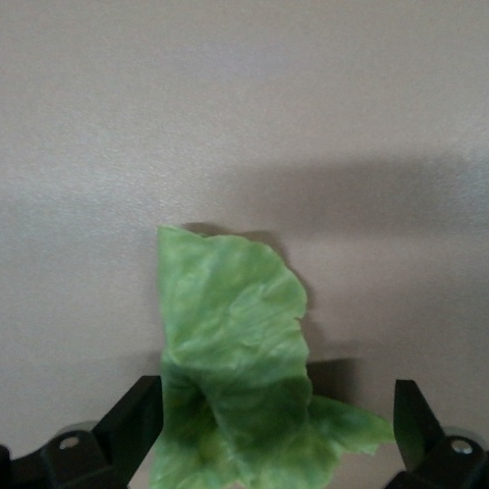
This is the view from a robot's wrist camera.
<question>Across and up/down, how far is the lettuce located at (247, 423) from where the TCP is pointing (inches)?</question>
<answer>0.4 to the left, then 0.1 down</answer>
<question>If I'm looking through this camera, how far away is the lettuce located at (247, 423) (inches)? Digits only.</question>
<answer>5.8</answer>
